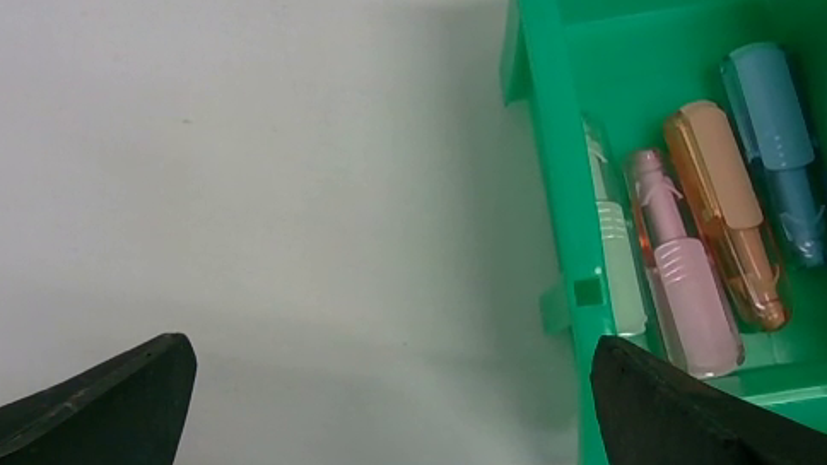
How far is the fingertip position from the yellow pen (centimetres)?

From the end effector fingertips to the yellow pen it is 14.9 cm.

